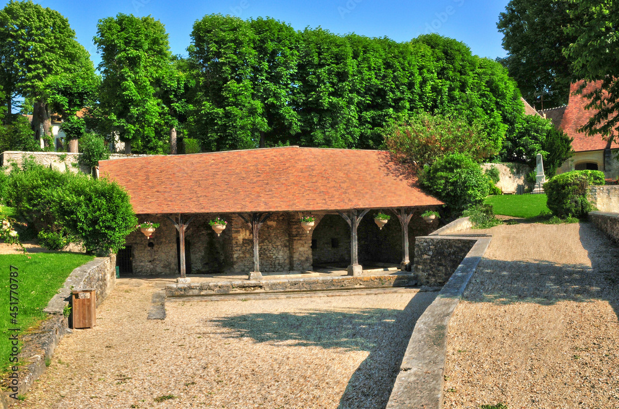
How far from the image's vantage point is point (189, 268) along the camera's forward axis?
16984mm

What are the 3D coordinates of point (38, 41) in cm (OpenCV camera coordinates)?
(-1747, -1054, 2880)

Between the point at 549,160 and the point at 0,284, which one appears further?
the point at 549,160

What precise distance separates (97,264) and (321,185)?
784 cm

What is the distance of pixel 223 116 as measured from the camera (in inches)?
889

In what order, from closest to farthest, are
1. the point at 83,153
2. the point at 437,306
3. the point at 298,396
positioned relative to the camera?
the point at 298,396 → the point at 437,306 → the point at 83,153

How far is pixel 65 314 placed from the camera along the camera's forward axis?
8.00m

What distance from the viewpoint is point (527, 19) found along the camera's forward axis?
2994 cm

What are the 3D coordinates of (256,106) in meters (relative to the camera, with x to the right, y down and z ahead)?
(-2.67, -4.97, 22.53)

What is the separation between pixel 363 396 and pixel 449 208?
540 inches

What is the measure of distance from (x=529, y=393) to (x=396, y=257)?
51.7ft

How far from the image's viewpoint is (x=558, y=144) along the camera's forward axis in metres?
26.5

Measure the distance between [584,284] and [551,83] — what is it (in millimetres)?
31959

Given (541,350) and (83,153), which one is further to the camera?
(83,153)

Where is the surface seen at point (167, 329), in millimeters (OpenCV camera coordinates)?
(-2755, 2424, 8656)

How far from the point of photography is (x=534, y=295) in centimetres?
700

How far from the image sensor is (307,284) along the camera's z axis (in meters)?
13.3

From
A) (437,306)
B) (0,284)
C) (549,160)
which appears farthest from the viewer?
(549,160)

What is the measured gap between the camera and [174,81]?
27.7 meters

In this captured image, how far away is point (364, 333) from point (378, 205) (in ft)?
27.4

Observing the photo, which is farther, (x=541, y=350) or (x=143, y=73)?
(x=143, y=73)

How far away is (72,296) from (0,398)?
4557mm

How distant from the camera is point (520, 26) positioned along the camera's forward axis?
104 ft
